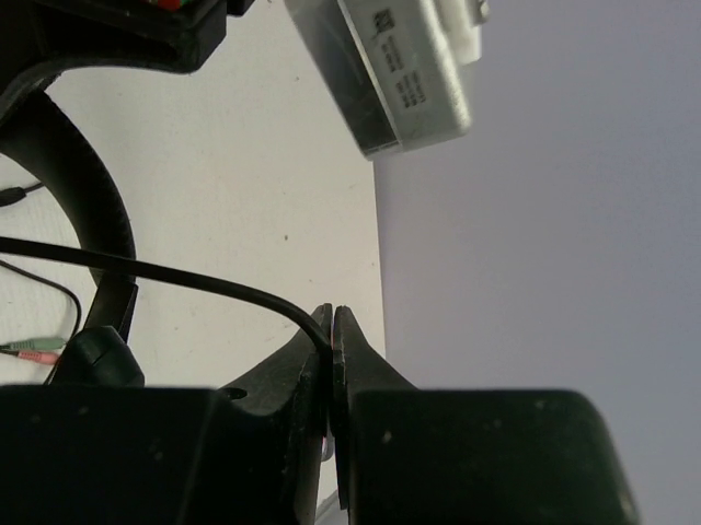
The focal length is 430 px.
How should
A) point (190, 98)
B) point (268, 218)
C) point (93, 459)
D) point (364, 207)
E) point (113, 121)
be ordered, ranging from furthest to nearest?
1. point (364, 207)
2. point (268, 218)
3. point (190, 98)
4. point (113, 121)
5. point (93, 459)

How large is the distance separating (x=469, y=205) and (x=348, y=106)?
57.7cm

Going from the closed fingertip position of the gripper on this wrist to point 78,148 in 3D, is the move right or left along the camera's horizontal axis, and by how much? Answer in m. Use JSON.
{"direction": "left", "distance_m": 0.082}

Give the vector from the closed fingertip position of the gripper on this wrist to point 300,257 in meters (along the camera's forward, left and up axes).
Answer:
(0.419, 0.060, 0.032)

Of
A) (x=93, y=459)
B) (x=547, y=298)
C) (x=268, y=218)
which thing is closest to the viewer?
(x=93, y=459)

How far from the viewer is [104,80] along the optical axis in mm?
361

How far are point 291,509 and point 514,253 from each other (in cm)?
59.5

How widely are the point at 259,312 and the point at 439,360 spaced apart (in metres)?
0.335

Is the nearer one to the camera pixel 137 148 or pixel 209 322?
pixel 137 148

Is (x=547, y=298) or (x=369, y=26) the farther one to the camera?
(x=547, y=298)

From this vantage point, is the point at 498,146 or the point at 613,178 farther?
the point at 498,146

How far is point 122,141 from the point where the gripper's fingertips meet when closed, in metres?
0.324

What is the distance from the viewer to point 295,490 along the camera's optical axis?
6.2 cm

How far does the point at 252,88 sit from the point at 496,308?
44.8 cm

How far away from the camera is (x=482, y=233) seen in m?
0.627

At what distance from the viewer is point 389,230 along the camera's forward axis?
2.351 feet

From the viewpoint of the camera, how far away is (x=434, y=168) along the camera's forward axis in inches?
25.75

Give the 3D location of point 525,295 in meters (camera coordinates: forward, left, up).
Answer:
(0.607, -0.247, -0.038)

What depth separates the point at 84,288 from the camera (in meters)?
0.352

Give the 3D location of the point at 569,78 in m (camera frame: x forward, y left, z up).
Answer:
(0.530, -0.272, 0.239)

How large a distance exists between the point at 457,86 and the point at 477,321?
61.1 cm

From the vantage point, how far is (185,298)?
1.411 ft

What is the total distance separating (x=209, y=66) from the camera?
445mm

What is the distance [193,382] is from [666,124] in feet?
1.949

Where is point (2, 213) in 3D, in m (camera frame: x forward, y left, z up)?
(0.306, 0.252, 0.040)

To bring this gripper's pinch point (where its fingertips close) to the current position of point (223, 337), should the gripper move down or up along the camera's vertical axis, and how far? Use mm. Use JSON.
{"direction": "down", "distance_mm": 58}

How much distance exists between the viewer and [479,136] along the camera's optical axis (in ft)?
1.990
